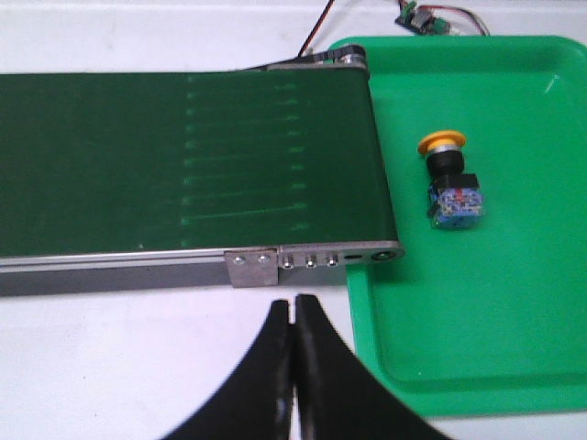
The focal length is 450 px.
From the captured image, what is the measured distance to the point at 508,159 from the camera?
400 mm

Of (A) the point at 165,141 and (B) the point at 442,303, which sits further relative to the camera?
(B) the point at 442,303

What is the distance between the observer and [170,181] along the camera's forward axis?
299mm

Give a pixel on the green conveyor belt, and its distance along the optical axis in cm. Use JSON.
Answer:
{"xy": [183, 164], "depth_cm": 30.6}

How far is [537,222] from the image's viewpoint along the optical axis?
370 mm

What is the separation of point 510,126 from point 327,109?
0.193 meters

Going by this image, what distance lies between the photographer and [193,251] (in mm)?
279

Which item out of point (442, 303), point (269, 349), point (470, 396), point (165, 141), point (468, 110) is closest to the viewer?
point (269, 349)

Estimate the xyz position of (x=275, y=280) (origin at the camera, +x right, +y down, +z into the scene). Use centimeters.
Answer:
(-1.1, 5.2, 32.7)

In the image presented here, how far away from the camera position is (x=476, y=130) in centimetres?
41.4

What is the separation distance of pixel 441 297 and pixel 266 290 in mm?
130

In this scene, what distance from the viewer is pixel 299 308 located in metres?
0.105

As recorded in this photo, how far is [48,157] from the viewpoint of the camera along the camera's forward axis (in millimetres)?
303

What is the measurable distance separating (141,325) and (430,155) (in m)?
0.259

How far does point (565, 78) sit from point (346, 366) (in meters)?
0.464

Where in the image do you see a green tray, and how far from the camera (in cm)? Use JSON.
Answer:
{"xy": [515, 303], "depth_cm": 33.6}

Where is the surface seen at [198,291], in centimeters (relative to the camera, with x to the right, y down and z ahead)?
(-6.8, 6.1, 33.6)

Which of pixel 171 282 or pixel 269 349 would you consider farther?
pixel 171 282

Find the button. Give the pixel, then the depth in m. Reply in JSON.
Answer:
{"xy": [448, 179], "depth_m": 0.351}

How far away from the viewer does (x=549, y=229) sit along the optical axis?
1.205 feet
